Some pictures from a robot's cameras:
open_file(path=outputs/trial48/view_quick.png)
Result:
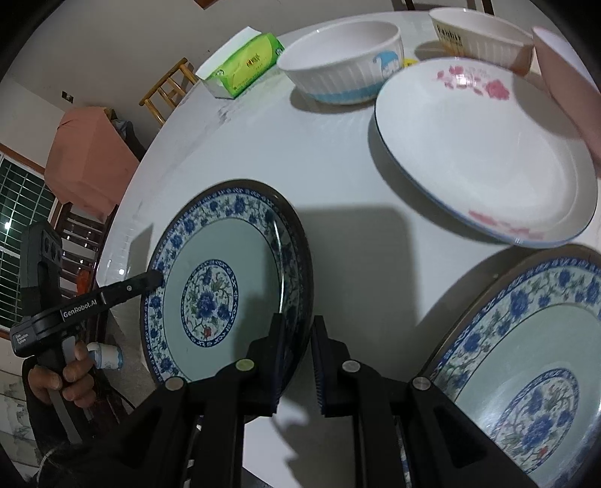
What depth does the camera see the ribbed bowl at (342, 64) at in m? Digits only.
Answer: 0.113
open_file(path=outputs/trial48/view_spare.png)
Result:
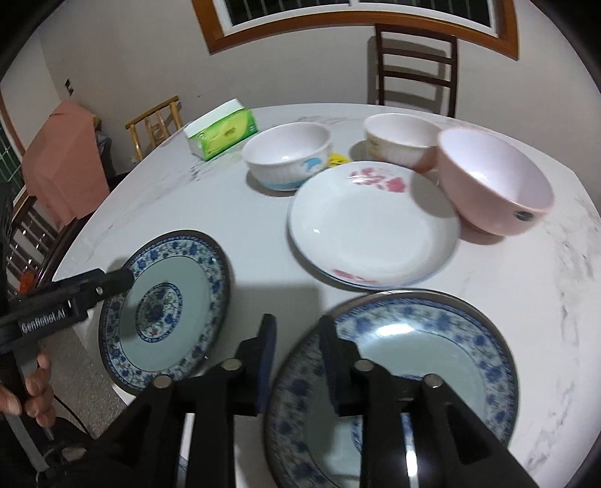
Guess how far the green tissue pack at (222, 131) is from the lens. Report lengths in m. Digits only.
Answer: 0.388
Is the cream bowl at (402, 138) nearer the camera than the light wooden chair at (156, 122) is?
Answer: Yes
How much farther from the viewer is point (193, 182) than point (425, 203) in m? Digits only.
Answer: 0.149
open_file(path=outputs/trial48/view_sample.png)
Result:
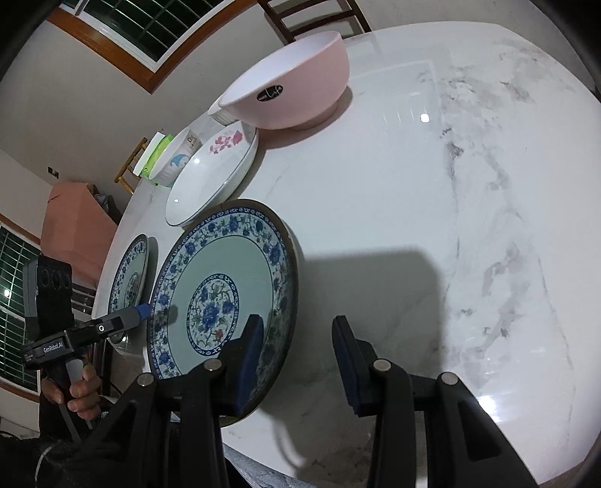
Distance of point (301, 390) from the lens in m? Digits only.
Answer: 0.126
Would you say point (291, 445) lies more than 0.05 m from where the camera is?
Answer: Yes
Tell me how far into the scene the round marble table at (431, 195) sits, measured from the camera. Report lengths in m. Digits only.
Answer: 0.128
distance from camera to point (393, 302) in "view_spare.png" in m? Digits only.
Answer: 0.166
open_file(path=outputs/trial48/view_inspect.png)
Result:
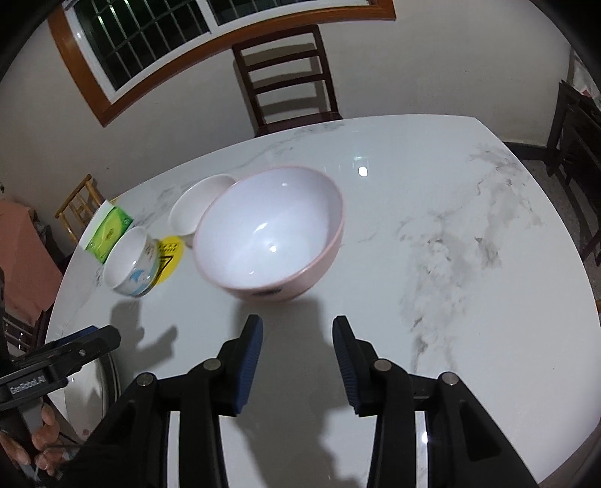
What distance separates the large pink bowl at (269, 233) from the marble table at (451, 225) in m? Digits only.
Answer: 0.236
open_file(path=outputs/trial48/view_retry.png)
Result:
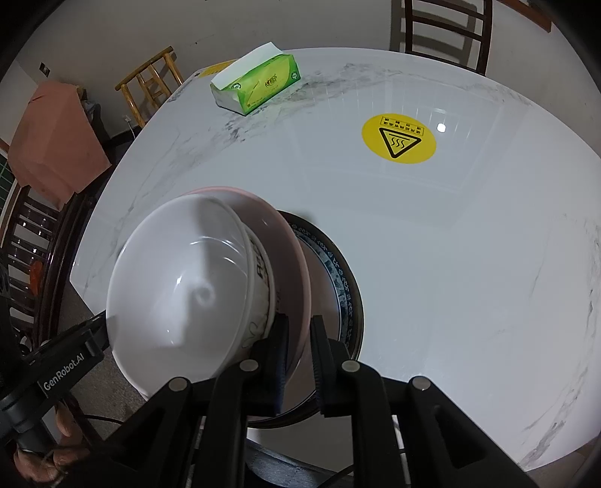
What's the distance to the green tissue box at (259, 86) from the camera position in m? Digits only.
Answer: 0.286
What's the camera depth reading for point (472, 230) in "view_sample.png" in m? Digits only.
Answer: 0.106
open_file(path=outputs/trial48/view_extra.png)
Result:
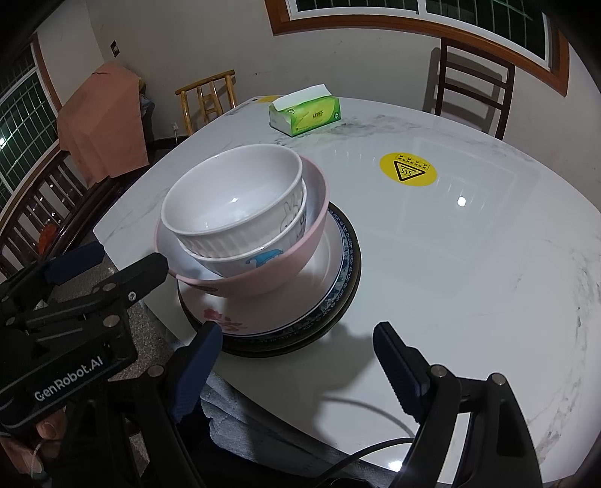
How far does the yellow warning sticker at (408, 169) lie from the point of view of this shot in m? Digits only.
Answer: 0.322
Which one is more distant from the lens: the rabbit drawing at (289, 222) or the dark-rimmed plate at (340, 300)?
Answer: dark-rimmed plate
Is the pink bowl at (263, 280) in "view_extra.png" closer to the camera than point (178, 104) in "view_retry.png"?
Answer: Yes
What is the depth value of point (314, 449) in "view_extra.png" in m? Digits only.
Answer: 0.159
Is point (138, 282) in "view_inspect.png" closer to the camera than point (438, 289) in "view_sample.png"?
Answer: No
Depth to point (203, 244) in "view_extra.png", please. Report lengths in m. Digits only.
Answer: 0.138
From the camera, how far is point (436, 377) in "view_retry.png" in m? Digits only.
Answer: 0.158
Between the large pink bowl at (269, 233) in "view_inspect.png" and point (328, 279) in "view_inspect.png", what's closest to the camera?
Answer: point (328, 279) in "view_inspect.png"
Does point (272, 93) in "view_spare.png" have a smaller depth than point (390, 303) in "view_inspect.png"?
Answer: No
